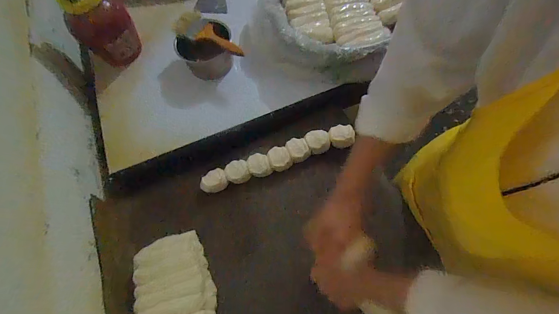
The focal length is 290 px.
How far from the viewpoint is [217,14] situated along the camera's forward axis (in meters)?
0.824

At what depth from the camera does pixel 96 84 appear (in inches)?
28.63

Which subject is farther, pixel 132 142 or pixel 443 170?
pixel 132 142

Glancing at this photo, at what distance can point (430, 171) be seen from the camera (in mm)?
498

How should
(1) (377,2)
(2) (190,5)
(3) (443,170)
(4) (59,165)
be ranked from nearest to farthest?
(3) (443,170)
(4) (59,165)
(1) (377,2)
(2) (190,5)

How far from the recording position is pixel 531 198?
22.6 centimetres

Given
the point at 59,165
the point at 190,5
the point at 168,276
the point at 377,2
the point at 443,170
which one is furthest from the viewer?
the point at 190,5

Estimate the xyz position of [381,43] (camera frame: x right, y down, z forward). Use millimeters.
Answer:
(215, -240, 613)

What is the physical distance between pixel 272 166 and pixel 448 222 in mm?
345

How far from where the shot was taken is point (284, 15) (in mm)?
682

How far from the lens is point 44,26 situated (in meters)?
0.727

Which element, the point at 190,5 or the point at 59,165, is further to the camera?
the point at 190,5

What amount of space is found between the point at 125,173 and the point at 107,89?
0.829 ft

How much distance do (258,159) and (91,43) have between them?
0.491m

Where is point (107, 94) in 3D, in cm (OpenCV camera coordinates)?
(-43.8, -16.0, 73.8)

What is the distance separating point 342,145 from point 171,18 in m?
0.651

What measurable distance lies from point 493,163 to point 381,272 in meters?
0.332

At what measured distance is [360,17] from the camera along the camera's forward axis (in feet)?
2.217

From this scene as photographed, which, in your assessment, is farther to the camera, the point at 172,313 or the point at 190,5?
the point at 190,5

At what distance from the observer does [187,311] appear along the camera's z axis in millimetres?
504

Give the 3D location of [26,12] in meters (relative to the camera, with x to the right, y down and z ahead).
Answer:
(-0.614, -0.350, 0.700)

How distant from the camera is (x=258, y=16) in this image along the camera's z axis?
27.29 inches

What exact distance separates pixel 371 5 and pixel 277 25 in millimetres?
228
